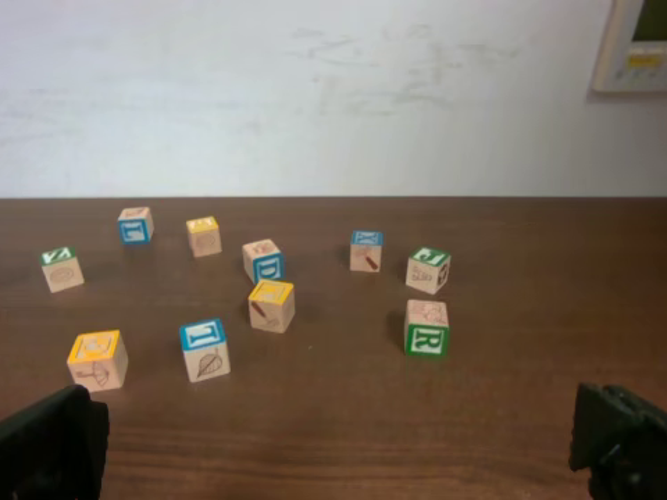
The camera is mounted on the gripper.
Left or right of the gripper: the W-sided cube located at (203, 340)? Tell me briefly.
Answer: From what I can see, left.
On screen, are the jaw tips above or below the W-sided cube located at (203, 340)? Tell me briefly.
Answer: In the camera image, the jaw tips are below the W-sided cube located at (203, 340).
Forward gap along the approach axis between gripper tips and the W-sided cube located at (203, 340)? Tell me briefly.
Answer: The W-sided cube located at (203, 340): 0.191 m.
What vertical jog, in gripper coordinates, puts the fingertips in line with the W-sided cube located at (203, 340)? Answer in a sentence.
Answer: Move the gripper 0.121 m down.
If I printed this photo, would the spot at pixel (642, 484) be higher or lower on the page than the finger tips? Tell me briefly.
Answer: The spot at pixel (642, 484) is lower in the photo.
